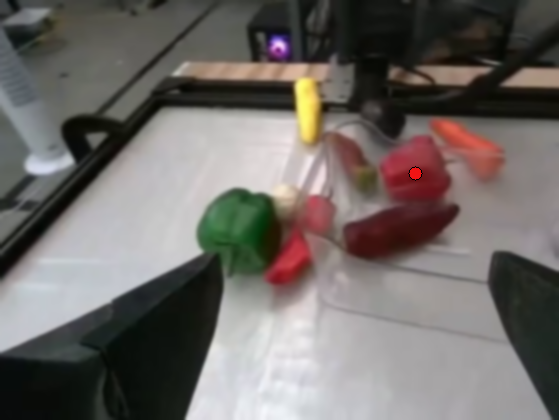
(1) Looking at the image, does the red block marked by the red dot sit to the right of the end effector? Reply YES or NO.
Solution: YES
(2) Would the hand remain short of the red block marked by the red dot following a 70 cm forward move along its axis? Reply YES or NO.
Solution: NO
